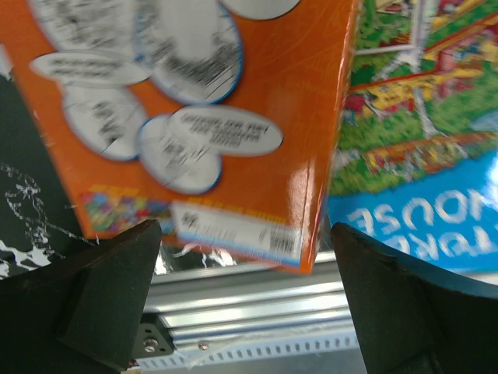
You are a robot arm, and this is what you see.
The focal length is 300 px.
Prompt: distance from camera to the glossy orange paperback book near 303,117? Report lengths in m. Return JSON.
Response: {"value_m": 0.102}

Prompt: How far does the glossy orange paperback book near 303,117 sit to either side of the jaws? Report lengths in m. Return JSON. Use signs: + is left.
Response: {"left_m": -0.020}

